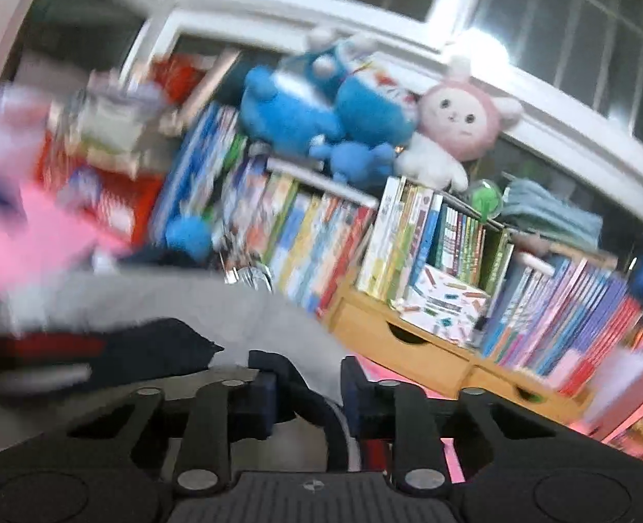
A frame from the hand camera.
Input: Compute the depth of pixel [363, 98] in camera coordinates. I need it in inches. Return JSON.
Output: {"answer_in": 23.3}
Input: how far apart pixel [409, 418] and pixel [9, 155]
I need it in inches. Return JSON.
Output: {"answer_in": 35.0}
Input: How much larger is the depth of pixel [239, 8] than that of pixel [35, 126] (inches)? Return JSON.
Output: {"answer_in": 5.8}
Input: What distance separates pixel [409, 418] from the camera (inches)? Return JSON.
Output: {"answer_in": 3.1}
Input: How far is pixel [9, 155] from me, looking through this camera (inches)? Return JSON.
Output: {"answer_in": 23.5}
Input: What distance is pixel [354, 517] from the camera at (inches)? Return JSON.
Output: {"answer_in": 1.9}
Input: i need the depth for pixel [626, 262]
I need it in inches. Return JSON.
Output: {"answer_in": 26.1}
